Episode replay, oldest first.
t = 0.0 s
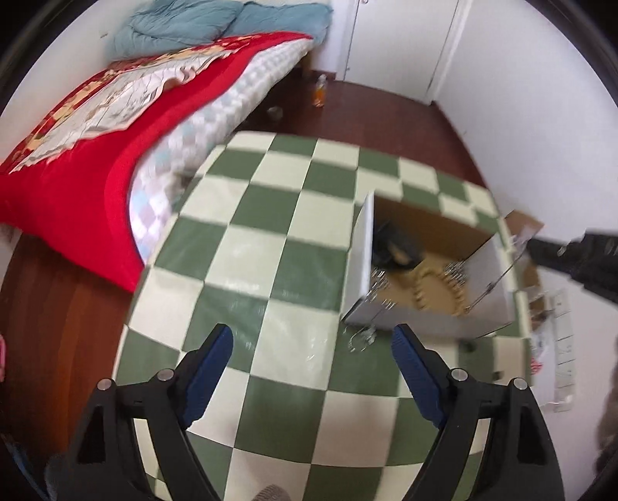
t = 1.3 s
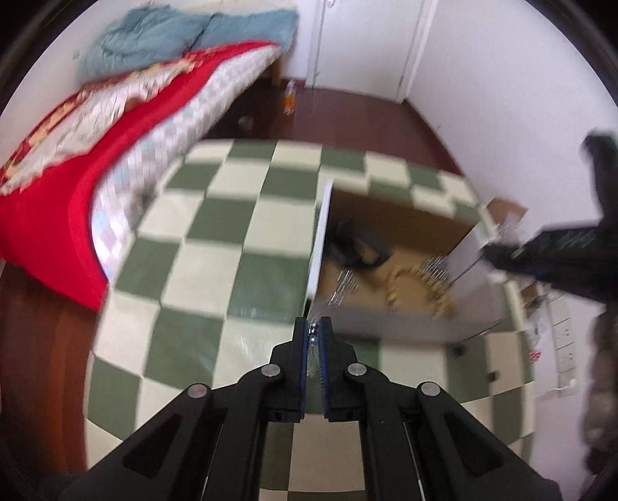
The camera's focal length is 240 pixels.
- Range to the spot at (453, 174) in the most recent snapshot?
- 1.21 meters.
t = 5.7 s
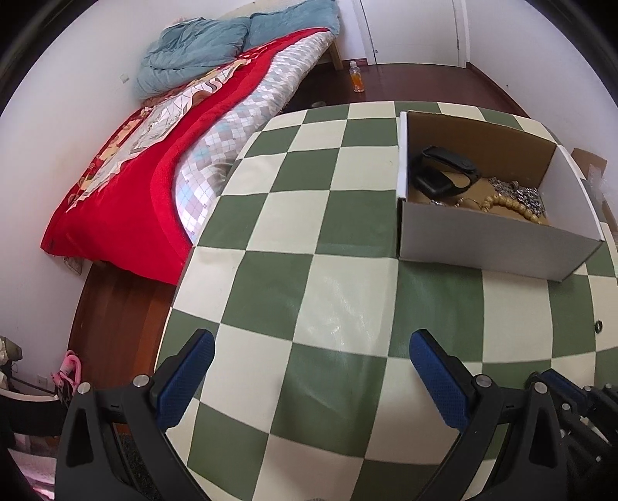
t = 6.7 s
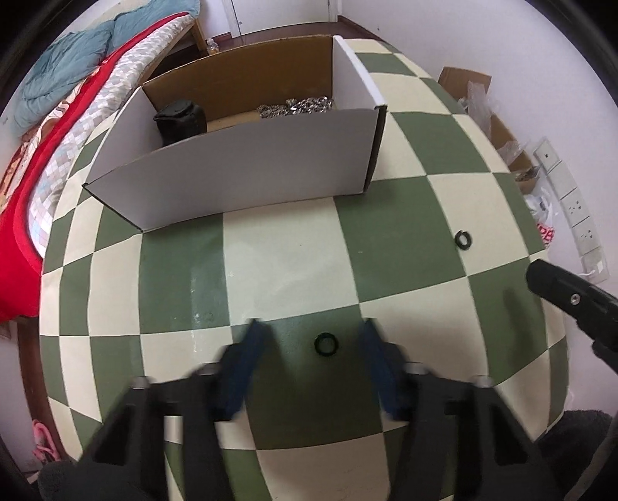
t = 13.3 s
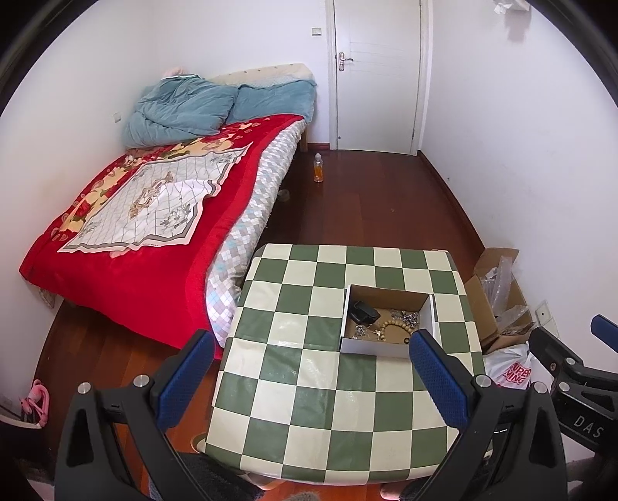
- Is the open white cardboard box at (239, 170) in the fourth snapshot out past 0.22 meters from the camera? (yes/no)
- No.
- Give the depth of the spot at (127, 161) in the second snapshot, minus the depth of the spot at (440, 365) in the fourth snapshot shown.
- 0.17 meters.
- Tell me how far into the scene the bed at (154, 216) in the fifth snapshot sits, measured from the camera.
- 0.74 meters.
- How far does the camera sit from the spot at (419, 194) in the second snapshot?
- 0.35 meters.
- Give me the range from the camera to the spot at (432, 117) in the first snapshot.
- 1.60 meters.
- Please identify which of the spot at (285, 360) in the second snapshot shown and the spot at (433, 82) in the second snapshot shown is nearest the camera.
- The spot at (285, 360) in the second snapshot shown.
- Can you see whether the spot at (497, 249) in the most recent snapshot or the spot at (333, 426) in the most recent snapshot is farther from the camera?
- The spot at (497, 249) in the most recent snapshot.
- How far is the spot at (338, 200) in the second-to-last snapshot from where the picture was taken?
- 0.15 meters.
